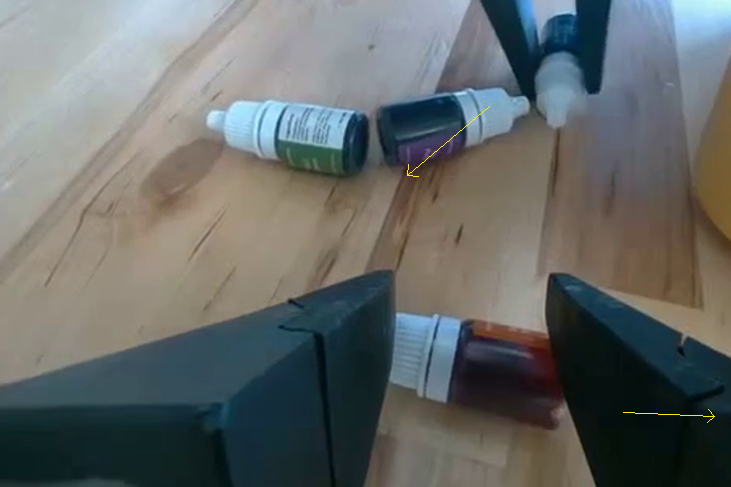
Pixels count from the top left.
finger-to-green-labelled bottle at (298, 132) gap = 73 mm
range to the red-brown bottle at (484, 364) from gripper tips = 14 mm
